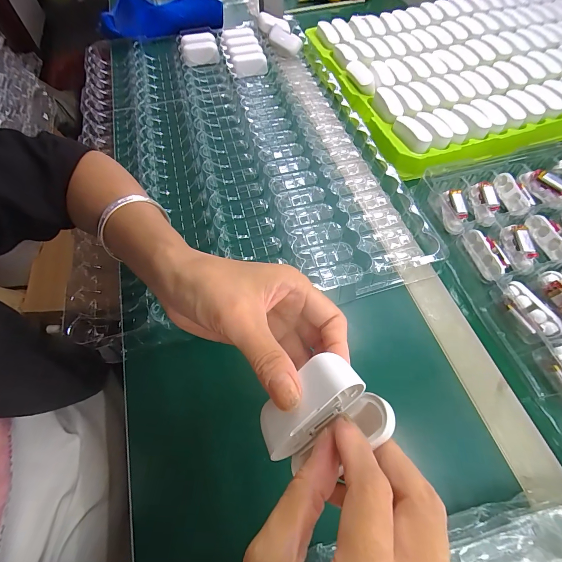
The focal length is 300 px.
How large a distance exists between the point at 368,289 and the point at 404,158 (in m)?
0.20

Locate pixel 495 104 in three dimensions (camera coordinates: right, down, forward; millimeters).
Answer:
(308, -252, 429)

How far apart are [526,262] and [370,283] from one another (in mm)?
171

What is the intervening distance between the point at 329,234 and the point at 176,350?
214mm

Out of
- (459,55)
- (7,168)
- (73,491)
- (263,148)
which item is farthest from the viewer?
(459,55)

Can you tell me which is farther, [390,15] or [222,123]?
[390,15]

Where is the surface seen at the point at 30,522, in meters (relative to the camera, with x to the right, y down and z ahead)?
(-0.206, 0.198, 0.246)

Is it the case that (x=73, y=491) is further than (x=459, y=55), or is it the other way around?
(x=459, y=55)

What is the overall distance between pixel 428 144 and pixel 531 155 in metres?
0.14

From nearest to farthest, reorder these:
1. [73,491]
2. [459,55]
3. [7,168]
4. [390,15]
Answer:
[7,168] < [73,491] < [459,55] < [390,15]

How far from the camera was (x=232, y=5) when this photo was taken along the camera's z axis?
0.69 metres

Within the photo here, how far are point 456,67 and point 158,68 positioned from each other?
506 millimetres

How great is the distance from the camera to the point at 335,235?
35.8 cm

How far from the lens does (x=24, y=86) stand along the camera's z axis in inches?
34.91

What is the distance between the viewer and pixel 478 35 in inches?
20.18

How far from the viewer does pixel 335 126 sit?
45.6 centimetres

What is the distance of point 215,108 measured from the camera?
1.581 ft

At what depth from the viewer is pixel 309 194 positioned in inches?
15.29

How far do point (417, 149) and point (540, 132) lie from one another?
185 millimetres

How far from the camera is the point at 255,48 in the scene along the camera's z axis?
0.52 metres

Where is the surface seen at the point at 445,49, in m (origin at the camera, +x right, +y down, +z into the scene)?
(0.276, -0.389, 0.503)

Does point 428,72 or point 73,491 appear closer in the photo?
point 73,491

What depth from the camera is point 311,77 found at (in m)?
0.52
